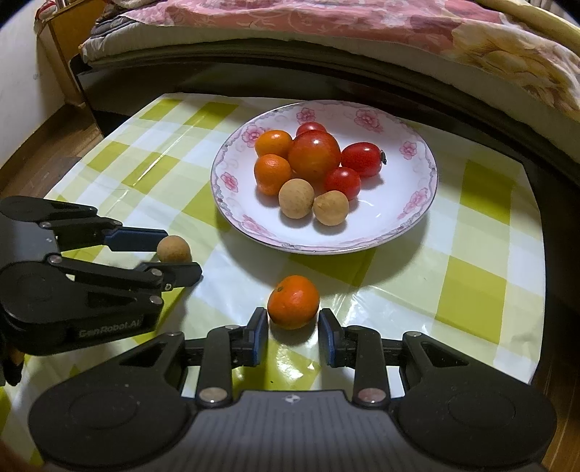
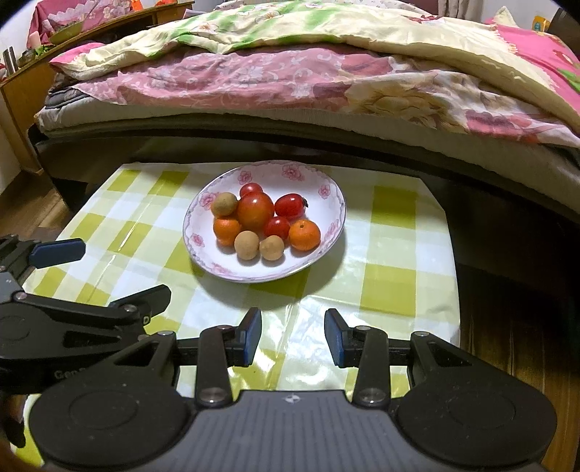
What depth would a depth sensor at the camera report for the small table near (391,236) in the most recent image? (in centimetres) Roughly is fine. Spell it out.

twenty-nine centimetres

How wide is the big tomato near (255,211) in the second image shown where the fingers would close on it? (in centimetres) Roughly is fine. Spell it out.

four centimetres

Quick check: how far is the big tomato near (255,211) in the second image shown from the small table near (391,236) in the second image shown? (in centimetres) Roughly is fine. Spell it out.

fifteen centimetres

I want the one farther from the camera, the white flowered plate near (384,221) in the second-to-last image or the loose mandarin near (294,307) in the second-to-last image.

the white flowered plate

